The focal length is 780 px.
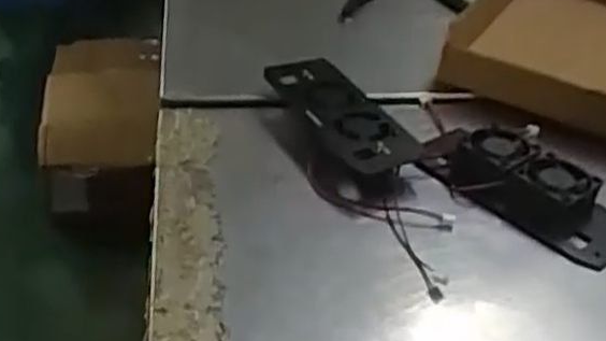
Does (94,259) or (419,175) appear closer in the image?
(419,175)

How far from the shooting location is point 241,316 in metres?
0.407

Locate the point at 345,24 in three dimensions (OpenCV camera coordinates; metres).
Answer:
(0.039, -0.136, 0.729)

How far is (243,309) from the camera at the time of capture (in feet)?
1.350

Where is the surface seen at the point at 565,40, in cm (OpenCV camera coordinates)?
(21.9, -10.9, 67.5)

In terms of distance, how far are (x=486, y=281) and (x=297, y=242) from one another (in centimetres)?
10.7

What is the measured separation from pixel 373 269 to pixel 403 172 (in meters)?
0.090

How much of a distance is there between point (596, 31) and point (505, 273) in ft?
1.047

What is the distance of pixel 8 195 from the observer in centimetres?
170.4

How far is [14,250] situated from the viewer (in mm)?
1706

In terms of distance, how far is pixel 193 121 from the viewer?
561mm

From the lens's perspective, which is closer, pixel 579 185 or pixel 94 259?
pixel 579 185

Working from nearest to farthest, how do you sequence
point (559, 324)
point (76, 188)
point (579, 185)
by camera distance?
point (559, 324)
point (579, 185)
point (76, 188)

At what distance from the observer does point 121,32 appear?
6.877ft

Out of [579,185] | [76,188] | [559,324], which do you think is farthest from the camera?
[76,188]

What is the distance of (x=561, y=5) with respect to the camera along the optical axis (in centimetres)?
68.6

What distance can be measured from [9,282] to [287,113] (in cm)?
136.7

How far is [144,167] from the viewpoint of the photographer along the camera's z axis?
60.70 inches

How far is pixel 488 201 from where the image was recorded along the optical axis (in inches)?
19.49

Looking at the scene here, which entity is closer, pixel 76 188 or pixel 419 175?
pixel 419 175

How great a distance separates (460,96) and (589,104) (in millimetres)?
93

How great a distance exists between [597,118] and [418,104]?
0.124 m

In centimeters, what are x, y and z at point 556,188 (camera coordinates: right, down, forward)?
(14.9, 1.1, 47.8)
